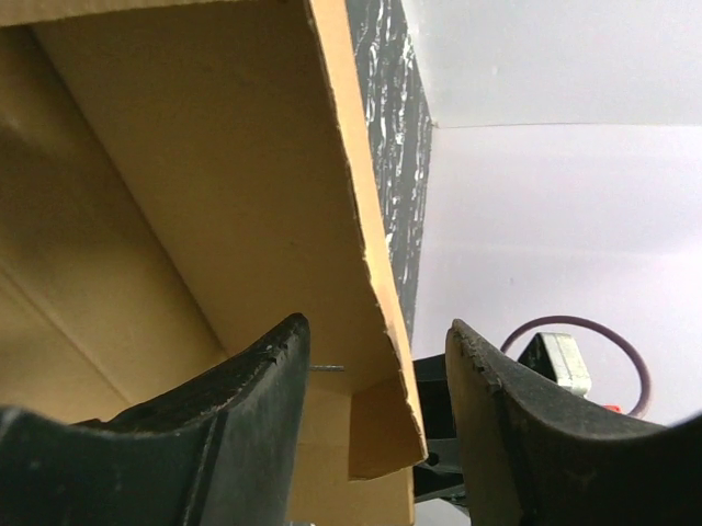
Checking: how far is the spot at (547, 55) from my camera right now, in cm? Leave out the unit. 66.6
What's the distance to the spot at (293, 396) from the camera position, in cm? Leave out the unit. 12.4
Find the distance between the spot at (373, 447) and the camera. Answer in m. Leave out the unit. 0.217
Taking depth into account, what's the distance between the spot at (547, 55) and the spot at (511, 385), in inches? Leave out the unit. 28.0
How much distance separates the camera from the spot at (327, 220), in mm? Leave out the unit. 160
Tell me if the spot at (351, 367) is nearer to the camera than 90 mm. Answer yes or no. no
